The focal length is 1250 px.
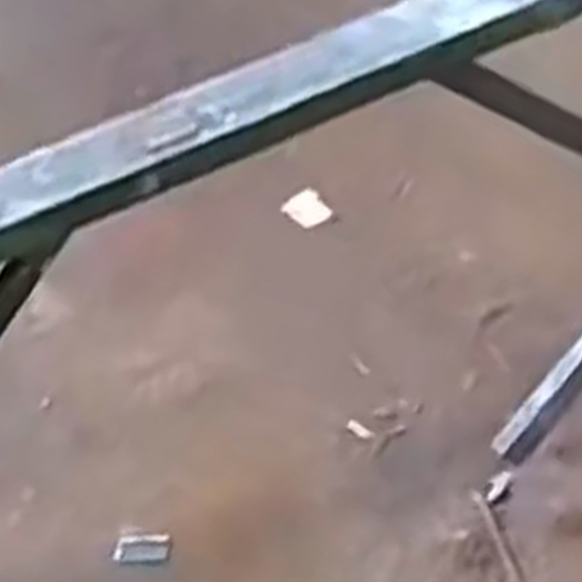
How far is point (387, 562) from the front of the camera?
1624mm

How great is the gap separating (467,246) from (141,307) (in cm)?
53.3

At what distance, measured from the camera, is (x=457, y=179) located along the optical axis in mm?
2132

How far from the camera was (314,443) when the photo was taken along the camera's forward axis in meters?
1.799

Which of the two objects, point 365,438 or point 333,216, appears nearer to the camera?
point 365,438

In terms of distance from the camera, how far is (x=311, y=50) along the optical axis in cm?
129.0

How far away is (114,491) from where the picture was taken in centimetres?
177.2

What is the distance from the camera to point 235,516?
1727 millimetres

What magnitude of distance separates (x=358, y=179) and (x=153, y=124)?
101.3 cm

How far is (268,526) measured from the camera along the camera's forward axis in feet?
5.601

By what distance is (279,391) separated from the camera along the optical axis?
1894mm

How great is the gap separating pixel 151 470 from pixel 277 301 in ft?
1.231

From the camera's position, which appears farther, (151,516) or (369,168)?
(369,168)

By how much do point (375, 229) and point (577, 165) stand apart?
0.349m

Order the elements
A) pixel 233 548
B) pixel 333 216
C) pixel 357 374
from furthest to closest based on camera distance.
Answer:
pixel 333 216
pixel 357 374
pixel 233 548

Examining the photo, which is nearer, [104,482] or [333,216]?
[104,482]

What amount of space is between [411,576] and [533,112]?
2.071ft

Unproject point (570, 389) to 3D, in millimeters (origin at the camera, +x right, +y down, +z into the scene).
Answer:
(370, 129, 1628)

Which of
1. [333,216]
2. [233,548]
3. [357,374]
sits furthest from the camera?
[333,216]

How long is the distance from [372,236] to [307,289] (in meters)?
0.152

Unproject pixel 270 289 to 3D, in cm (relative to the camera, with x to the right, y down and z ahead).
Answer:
(-3.3, -0.2, 203.5)

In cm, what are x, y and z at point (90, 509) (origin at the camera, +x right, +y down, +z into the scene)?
(-28.4, 31.0, 175.9)

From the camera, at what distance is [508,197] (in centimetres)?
206.2
